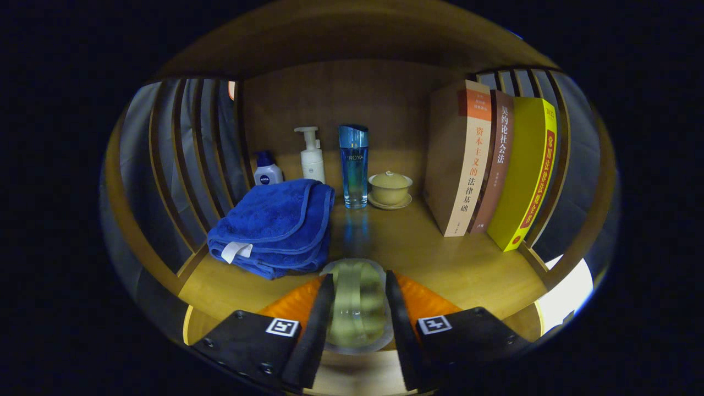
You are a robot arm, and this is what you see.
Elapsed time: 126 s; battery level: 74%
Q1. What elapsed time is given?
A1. 126 s

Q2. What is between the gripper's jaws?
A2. A pale green, rounded object with a clear rim

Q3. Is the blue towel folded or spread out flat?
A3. Folded

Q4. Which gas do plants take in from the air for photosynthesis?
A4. Carbon dioxide

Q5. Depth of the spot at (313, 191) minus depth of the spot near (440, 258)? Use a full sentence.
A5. The spot at (313, 191) sits deeper in the scene than the spot near (440, 258), by 3.5 cm.

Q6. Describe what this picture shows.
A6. A wide-angle view from a gripper shows a wooden shelf with a blue towel, some bottles, a lidded cup and a row of upright books.

